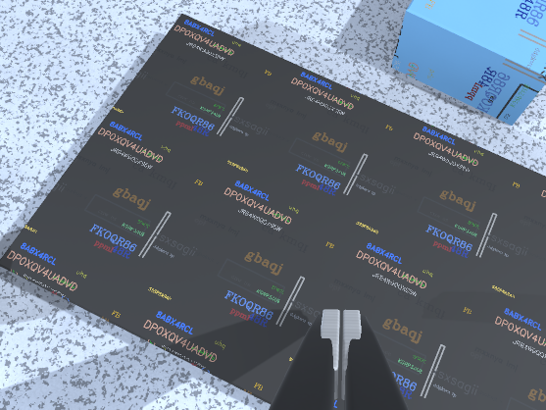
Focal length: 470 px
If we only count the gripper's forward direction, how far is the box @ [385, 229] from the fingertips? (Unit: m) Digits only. 0.039
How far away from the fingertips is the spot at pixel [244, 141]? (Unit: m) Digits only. 0.088
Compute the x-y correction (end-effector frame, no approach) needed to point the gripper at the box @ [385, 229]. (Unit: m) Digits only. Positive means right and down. (+0.017, -0.024)
